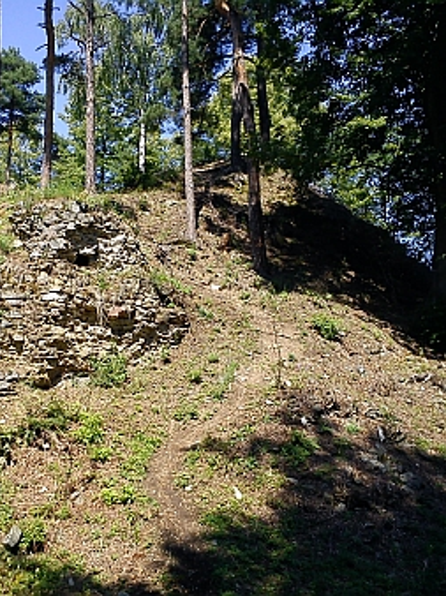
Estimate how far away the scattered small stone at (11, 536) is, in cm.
692.6
